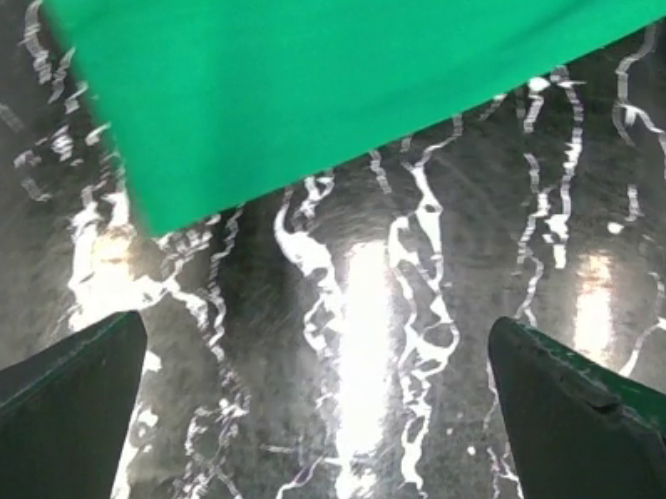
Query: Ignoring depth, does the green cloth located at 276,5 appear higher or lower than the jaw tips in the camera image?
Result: In the camera image, the green cloth located at 276,5 appears higher than the jaw tips.
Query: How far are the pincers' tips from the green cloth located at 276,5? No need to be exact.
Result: It's 0.20 metres.
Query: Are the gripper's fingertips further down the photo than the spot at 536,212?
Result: Yes.
